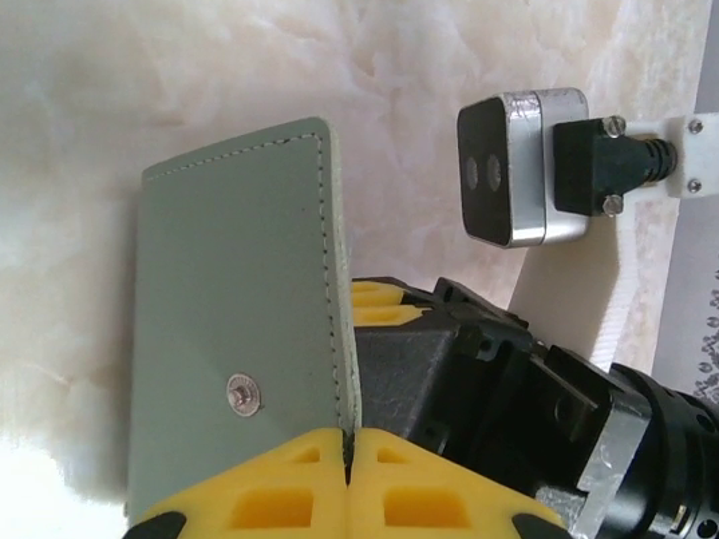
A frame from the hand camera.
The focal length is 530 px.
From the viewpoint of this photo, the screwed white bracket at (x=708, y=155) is 13 cm away.
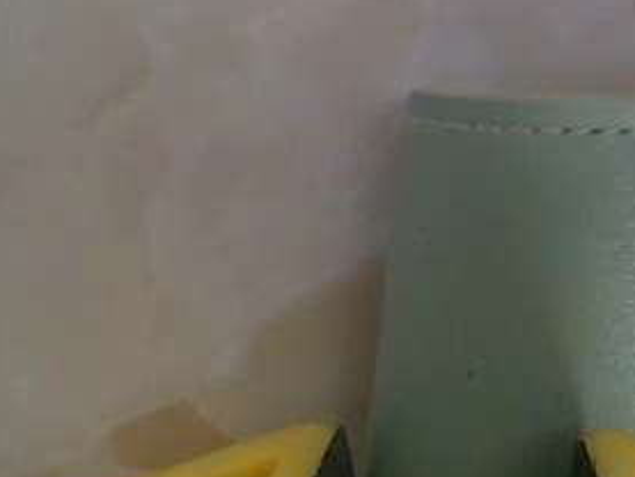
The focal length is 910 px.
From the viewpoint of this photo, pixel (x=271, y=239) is 10 cm away.
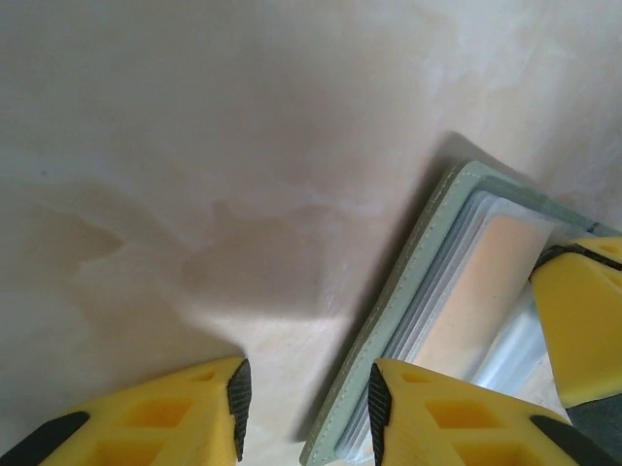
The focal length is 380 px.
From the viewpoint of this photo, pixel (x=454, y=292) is 11 cm away.
